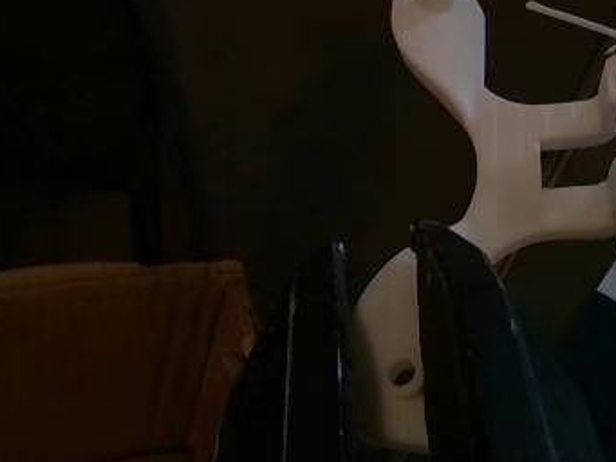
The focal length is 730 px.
In this image, the depth of point 369,130 is roughly 44.3 cm.
From the lens, point 134,11 is about 45.2 cm away.
Seen from the camera, point 159,60 lies at a depth of 49.9 cm.
Measured from the camera, point 288,194 is 50.3 cm away.
